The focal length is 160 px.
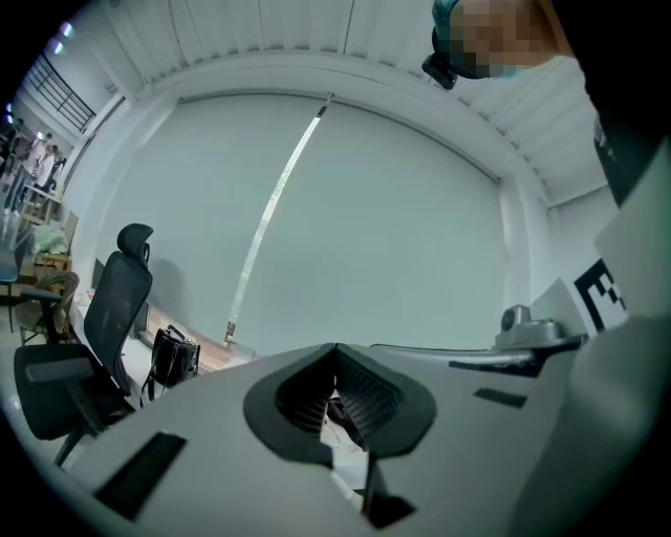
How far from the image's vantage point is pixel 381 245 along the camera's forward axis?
2.548 ft

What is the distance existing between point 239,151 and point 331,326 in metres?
1.158

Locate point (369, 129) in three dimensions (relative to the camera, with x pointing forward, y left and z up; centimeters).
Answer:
(90.1, -25.2, 99.0)

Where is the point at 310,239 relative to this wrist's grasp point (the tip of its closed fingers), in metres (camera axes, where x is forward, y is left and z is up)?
(0.631, 0.120, 0.189)

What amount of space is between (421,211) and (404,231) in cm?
20.2

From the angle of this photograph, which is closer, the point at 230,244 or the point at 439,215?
the point at 230,244

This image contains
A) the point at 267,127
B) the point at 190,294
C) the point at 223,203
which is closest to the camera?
the point at 190,294

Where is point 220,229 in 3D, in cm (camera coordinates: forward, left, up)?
(69.7, 58.2, 20.0)

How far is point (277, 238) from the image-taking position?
2.377 ft

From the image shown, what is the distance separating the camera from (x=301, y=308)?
0.694m

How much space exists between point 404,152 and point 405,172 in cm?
19.7

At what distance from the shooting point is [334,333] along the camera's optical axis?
694mm

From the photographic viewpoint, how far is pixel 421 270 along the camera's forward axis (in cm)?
78.6

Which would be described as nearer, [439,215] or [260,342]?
[260,342]

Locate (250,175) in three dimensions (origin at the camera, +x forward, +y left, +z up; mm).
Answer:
(753, 473, 520)

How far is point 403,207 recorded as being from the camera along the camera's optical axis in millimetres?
827

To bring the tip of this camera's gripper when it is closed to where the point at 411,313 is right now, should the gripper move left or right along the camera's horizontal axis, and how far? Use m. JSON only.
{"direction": "right", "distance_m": 0.388}

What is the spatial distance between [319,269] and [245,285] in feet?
1.164

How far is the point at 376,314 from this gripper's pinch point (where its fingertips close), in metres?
0.669

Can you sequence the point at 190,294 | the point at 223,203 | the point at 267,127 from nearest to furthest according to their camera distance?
the point at 190,294 → the point at 223,203 → the point at 267,127

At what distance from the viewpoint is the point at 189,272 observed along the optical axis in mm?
648

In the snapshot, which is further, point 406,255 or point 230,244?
point 406,255

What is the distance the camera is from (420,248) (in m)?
0.804

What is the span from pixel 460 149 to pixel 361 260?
4.677ft

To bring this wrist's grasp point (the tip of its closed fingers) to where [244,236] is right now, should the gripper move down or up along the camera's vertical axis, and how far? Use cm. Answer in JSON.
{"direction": "up", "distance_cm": 20.8}

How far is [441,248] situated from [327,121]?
3.751ft

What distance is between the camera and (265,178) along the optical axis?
760 millimetres
